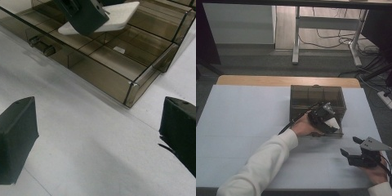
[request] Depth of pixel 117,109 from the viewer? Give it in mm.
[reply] 170 mm.
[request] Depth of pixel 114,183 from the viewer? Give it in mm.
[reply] 125 mm.
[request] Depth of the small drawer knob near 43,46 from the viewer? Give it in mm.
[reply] 194 mm.
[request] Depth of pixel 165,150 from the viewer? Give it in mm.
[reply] 148 mm.
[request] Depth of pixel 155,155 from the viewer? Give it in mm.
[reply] 144 mm.
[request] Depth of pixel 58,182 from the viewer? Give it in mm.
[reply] 120 mm.
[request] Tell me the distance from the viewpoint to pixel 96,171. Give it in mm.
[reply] I'd say 129 mm.
